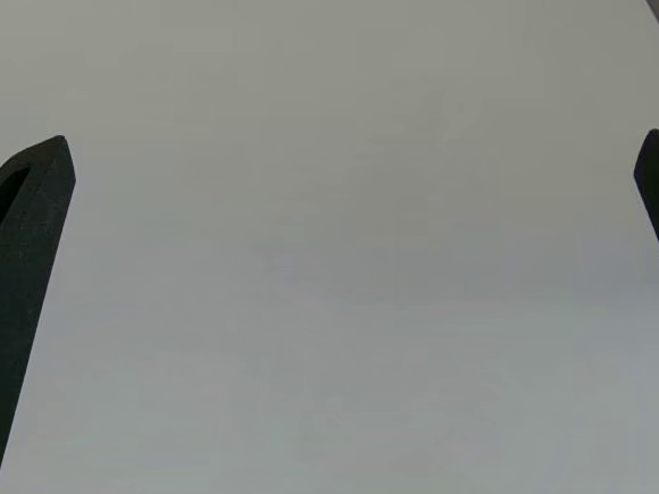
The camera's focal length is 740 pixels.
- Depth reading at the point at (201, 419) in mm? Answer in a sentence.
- The camera's distance to the point at (201, 419) comes out to 327 mm.
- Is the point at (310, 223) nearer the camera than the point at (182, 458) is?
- no
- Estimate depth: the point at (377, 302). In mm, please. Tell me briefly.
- The depth of the point at (377, 302) is 384 mm.
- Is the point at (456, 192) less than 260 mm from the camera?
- no
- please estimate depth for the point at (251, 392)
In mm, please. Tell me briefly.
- The scene depth at the point at (251, 392) is 340 mm.
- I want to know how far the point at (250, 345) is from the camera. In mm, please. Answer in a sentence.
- By my estimate, the point at (250, 345) is 357 mm from the camera.
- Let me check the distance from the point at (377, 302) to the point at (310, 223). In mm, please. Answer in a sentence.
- Measured point to point, the point at (377, 302) and the point at (310, 223) are 63 mm apart.
